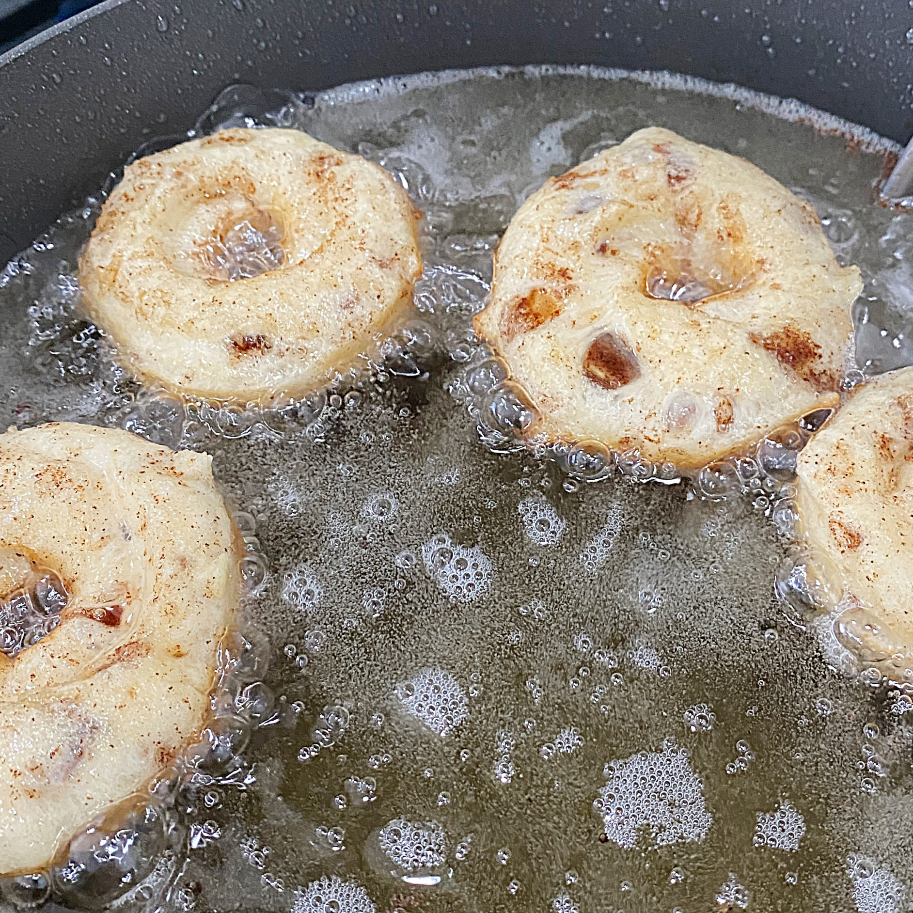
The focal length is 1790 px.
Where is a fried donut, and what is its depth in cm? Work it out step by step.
Location: (669, 303)
Edge pixels: (491, 288), (852, 318)
Span in pixels = √((852 - 491)² + (318 - 288)²) = 362 px
True span ≈ 8.0 cm
Distance from the camera = focal length · true span / span in pixels = 1790 · 8.0 / 362 = 39.6 cm
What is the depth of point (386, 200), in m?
0.410
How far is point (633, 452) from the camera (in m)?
0.393
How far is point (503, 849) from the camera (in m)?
0.352
